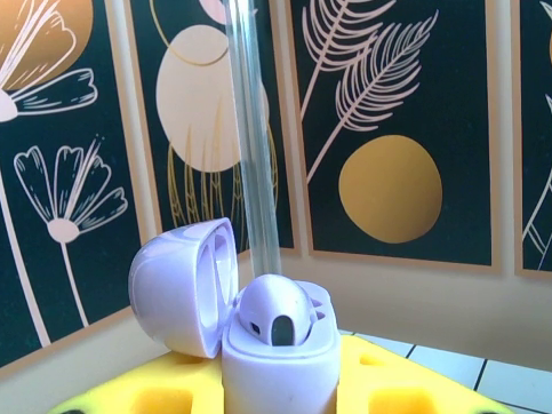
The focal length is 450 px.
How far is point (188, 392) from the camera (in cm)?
6.9
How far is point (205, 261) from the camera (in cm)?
8.0
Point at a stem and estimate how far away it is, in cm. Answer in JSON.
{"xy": [29, 294], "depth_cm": 53.6}
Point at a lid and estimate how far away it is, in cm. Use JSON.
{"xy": [183, 273], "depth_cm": 7.4}
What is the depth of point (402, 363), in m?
0.079
